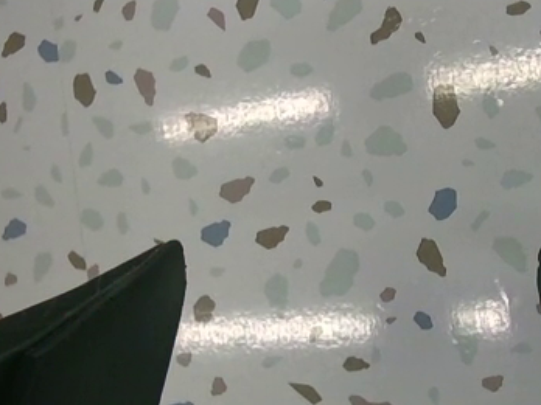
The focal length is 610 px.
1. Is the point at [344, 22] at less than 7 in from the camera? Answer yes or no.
no
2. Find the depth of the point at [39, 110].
roughly 37 cm
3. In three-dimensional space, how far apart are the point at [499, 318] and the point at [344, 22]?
roughly 16 cm
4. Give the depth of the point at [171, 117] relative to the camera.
roughly 34 cm
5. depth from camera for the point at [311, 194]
roughly 30 cm
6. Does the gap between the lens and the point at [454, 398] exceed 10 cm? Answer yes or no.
yes
